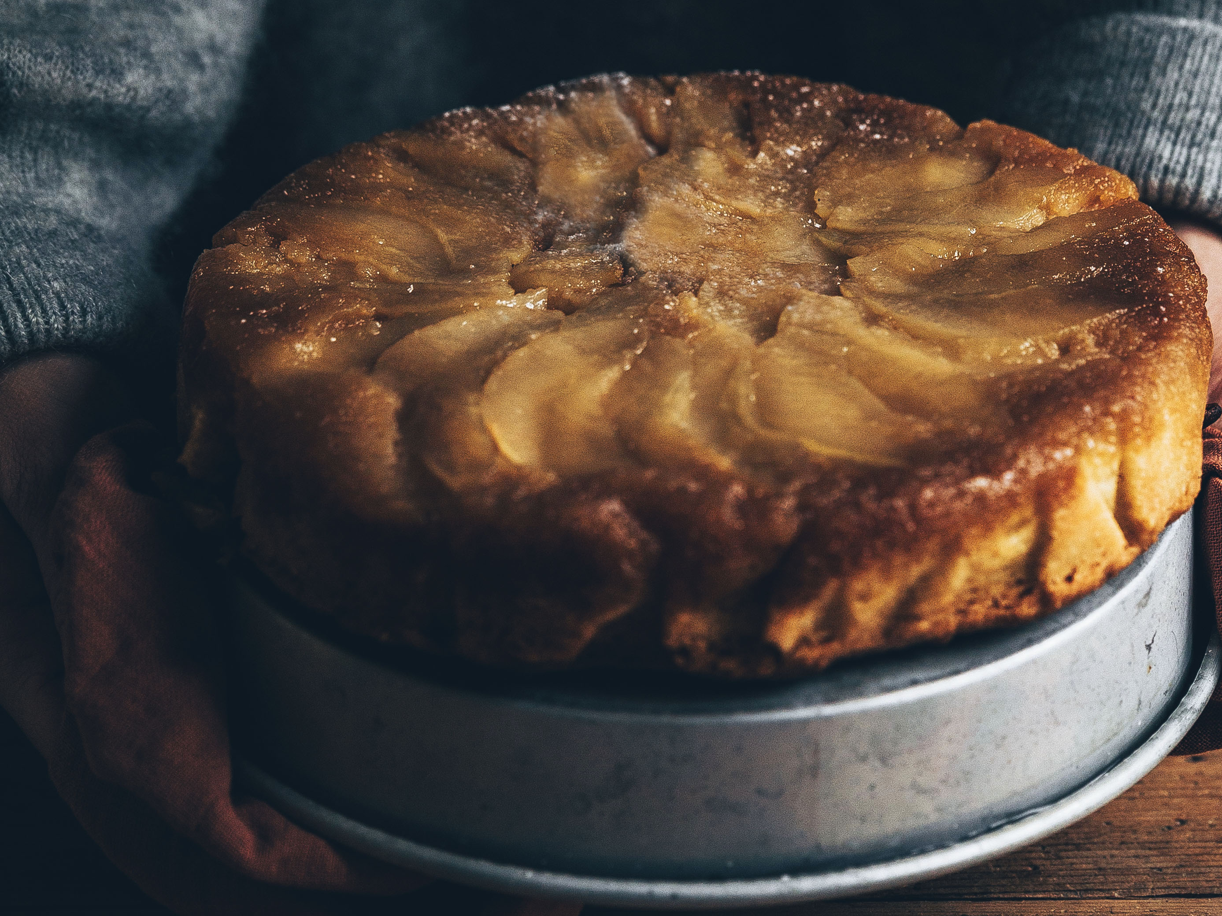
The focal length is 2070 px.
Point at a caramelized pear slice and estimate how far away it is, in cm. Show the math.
Location: (1020, 290)
Edge pixels: (862, 308), (1163, 227)
Size in pixels = √((1163 − 862)² + (308 − 227)²) = 312 px
Physical size ≈ 7.1 cm
Depth = focal length × physical size / size in pixels = 2070 × 7.1 / 312 = 47.1 cm
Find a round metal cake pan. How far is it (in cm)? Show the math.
Location: (721, 751)
Edge pixels: (249, 771), (1200, 709)
Size in pixels = √((1200 − 249)² + (771 − 709)²) = 953 px
Physical size ≈ 19.3 cm
Depth = focal length × physical size / size in pixels = 2070 × 19.3 / 953 = 41.9 cm
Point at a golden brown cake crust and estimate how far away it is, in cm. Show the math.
Location: (695, 380)
Edge pixels: (181, 387), (1202, 366)
Size in pixels = √((1202 − 181)² + (387 − 366)²) = 1021 px
Physical size ≈ 21.9 cm
Depth = focal length × physical size / size in pixels = 2070 × 21.9 / 1021 = 44.4 cm
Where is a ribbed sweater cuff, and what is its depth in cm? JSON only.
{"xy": [1193, 125], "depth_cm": 57.3}
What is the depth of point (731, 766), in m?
0.408
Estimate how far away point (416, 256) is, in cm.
49.7
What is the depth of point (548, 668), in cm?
41.5
